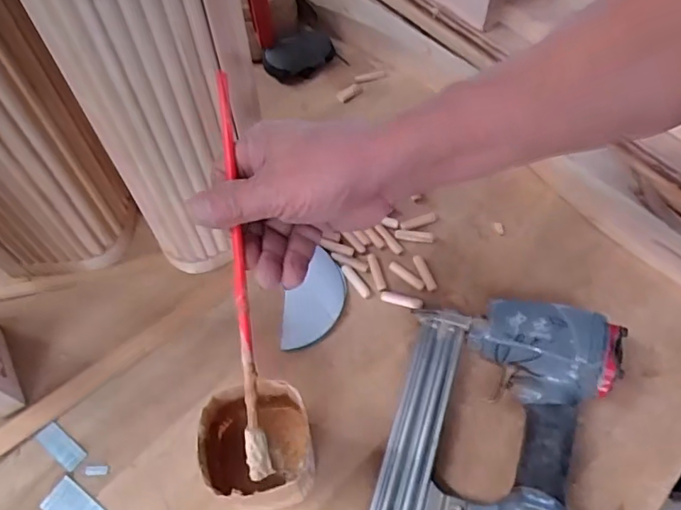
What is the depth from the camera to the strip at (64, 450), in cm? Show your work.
Opposite edges: (43, 428), (79, 464)
Physical size parallel to the image plane: about 4.4 cm
Size in pixels = sqrt((79 - 43)^2 + (464 - 428)^2) = 51 px
Focal length: about 540 px
Distance = focal length * physical size / size in pixels = 540 * 4.4 / 51 = 46.6 cm
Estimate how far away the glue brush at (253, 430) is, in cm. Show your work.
Opposite edges: (217, 75), (264, 480)
Physical size parallel to the image plane: about 25.4 cm
Size in pixels = sqrt((264 - 217)^2 + (480 - 75)^2) = 408 px
Distance = focal length * physical size / size in pixels = 540 * 25.4 / 408 = 33.6 cm
